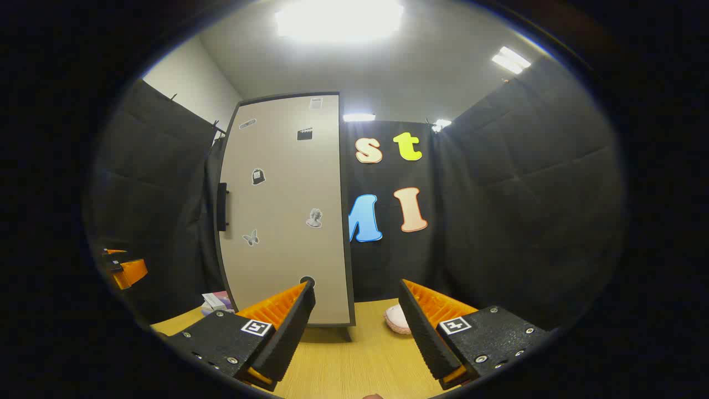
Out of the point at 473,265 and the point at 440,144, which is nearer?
the point at 473,265

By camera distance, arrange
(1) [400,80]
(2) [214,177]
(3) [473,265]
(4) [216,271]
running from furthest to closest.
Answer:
(1) [400,80] > (2) [214,177] > (4) [216,271] > (3) [473,265]

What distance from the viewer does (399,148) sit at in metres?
1.199

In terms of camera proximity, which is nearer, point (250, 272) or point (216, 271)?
point (250, 272)

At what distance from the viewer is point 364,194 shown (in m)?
1.188

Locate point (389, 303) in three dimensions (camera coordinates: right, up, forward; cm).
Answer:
(15.8, -52.4, 69.3)

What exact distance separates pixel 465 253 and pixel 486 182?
39.4 centimetres

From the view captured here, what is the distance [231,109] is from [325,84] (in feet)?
4.996

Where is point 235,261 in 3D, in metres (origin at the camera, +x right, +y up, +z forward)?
(-0.343, -0.187, 0.401)

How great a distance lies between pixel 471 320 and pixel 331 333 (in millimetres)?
654

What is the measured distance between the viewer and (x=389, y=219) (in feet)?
3.741

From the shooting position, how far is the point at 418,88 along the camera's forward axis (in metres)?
1.813

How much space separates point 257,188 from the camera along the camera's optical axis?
429 millimetres

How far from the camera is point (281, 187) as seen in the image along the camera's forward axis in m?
0.436

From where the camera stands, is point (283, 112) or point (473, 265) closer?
point (283, 112)

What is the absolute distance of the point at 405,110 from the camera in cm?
235.7

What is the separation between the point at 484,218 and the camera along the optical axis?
0.638m

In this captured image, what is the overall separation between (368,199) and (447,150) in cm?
61.4

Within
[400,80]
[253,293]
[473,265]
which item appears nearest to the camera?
[253,293]

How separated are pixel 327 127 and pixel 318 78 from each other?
82.81 inches

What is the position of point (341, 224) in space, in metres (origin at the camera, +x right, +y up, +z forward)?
(-0.034, -0.058, 0.439)

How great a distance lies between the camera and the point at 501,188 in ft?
1.811

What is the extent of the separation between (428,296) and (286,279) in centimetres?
41.1
